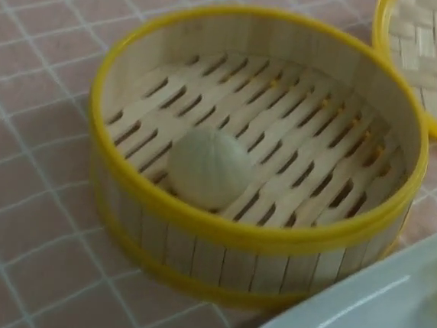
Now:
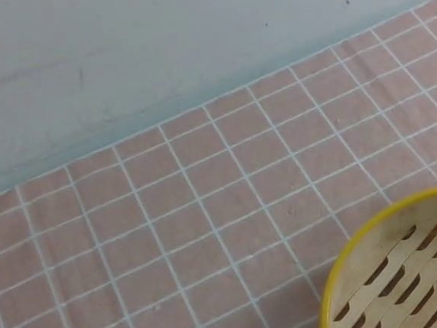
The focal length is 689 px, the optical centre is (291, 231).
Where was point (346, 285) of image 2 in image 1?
[119, 94]
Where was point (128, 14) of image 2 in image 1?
out of view
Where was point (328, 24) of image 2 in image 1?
out of view
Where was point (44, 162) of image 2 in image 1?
out of view
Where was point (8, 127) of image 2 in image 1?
out of view
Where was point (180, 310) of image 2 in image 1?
out of view
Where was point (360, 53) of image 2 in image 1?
out of view
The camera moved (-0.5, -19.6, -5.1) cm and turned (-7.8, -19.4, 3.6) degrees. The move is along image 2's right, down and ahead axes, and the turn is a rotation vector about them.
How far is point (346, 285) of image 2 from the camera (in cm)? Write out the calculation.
Same point in image 1: (119, 94)
Lens distortion: small
Corrected for the turn = (119, 94) rotated by (7.8, 19.4, -3.6) degrees = (343, 2)
Shift in y = 2 − 285 = -283 px
Pixels from centre = 2 − 231 = -229 px
Depth = (focal length × move down − pixels from centre × move ahead) ÷ shift = (689 × (-19.6) − (-229) × (-5.1)) ÷ (-283) = (-13504.4 − 1167.9) ÷ (-283) = -14672.3 ÷ (-283) = 51.8 cm
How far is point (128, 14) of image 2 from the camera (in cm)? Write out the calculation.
Same point in image 1: out of view, so can't triangulate
Estimated depth ≈ 56.3 cm
